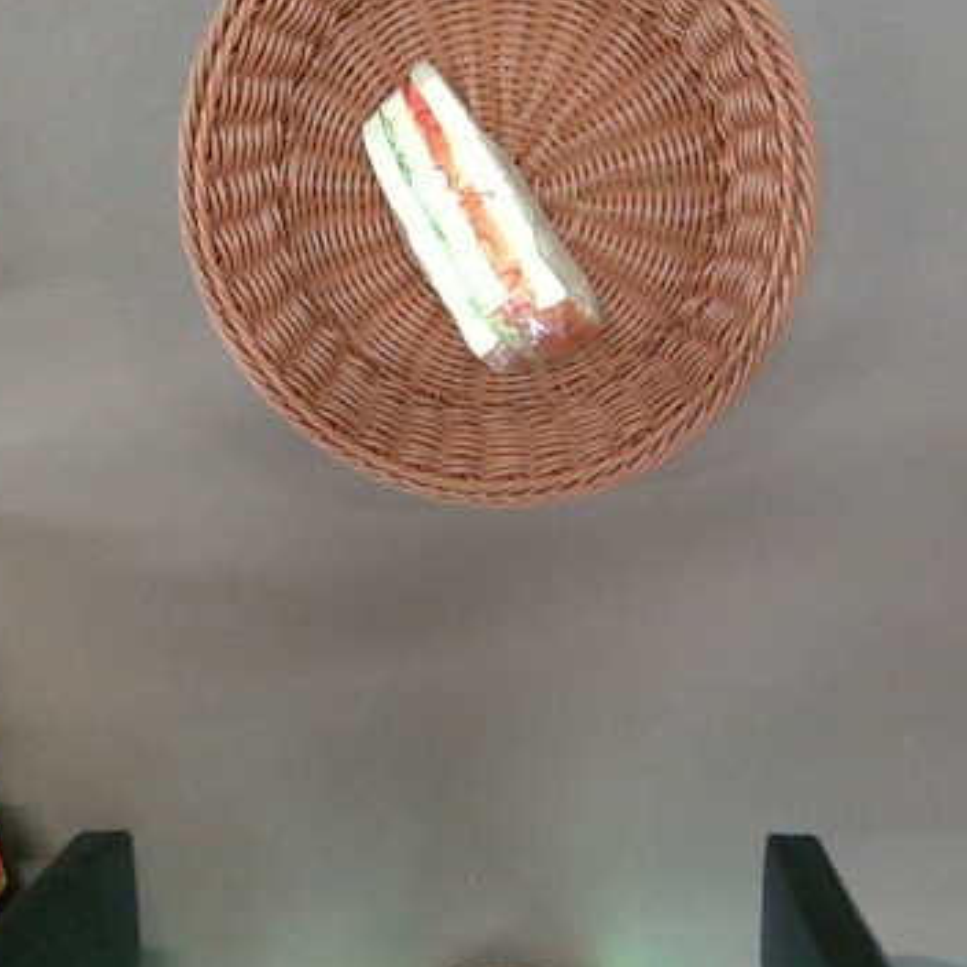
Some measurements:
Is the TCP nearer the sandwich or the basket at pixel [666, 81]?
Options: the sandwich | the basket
the sandwich
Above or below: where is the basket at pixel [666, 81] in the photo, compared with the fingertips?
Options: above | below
above
